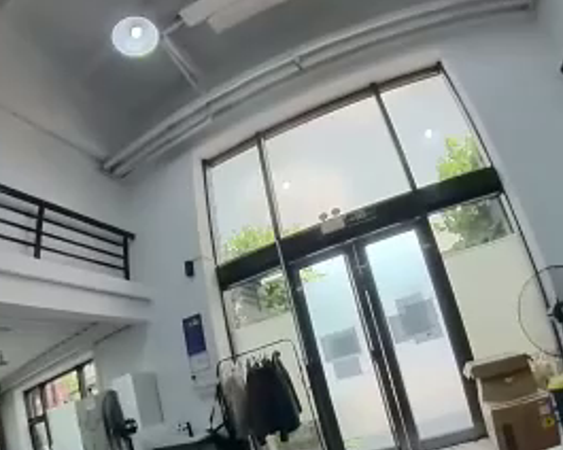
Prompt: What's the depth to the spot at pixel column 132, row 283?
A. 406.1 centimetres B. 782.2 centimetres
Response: A. 406.1 centimetres

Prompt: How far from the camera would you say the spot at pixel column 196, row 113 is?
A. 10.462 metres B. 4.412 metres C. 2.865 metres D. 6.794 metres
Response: B. 4.412 metres

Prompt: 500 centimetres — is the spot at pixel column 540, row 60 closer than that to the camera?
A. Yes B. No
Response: A. Yes

